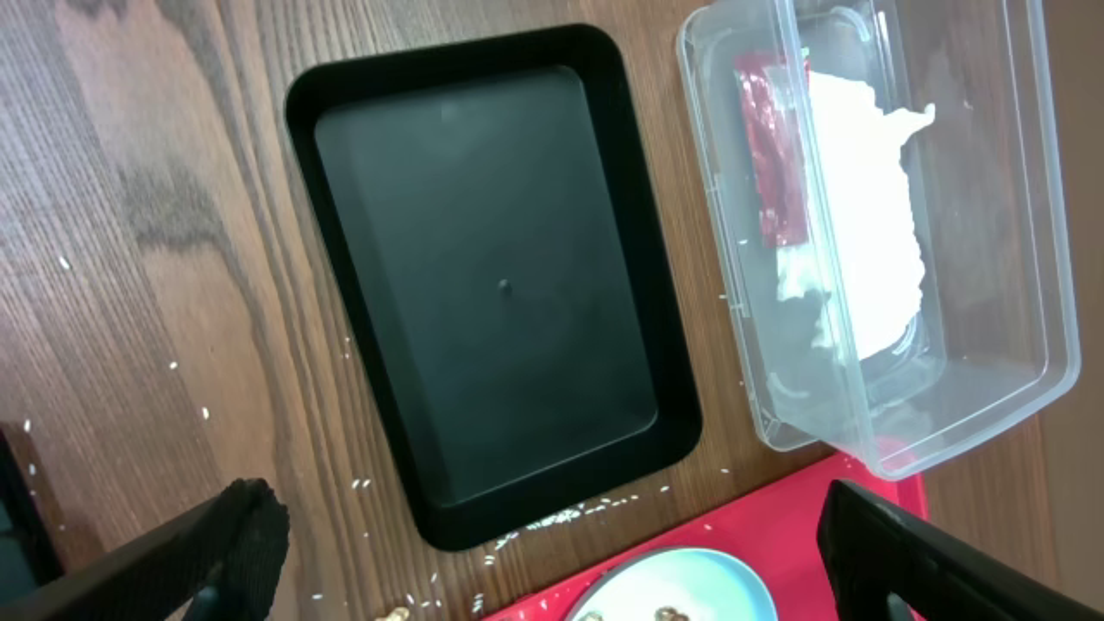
Q1. To pick up the black tray, how wide is it across, in mm? Return JSON.
A1. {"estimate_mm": 196}

Q2. Please compute the straight-line distance between the black tray at <466, 140> and the red wrapper at <768, 112>. In mm, please. Return JSON.
A2. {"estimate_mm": 210}

Q3. how big is the black tray lengthwise
In mm, please. Return JSON.
A3. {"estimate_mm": 286}

